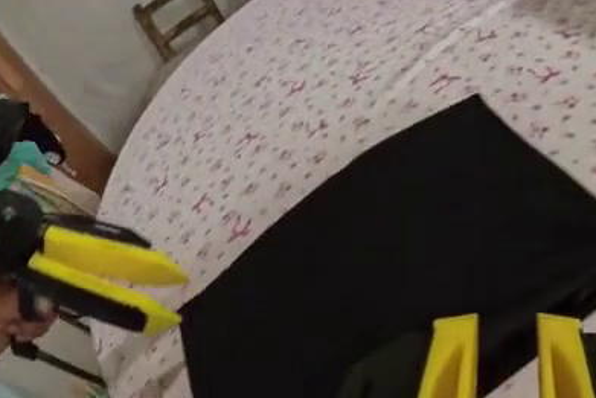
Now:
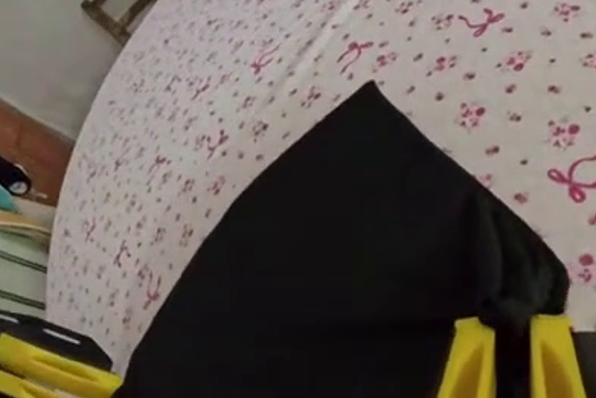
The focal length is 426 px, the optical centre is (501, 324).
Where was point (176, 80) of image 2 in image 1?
[266, 79]
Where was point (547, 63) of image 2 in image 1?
[591, 105]
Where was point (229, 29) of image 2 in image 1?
[321, 49]
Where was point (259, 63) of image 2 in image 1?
[357, 77]
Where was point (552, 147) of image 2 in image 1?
[594, 154]
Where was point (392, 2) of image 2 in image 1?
[474, 52]
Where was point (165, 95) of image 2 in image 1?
[254, 89]
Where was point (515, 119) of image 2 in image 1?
[570, 136]
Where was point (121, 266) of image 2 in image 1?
[200, 212]
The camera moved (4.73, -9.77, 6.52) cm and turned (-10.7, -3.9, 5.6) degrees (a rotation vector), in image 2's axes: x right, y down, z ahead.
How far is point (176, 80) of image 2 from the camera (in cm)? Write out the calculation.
Match in image 1: (266, 79)
Lens distortion: too large to triangulate
Depth ≈ 33.9 cm
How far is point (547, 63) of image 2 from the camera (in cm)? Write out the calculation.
Match in image 1: (591, 105)
Lens distortion: too large to triangulate
Depth ≈ 20.9 cm
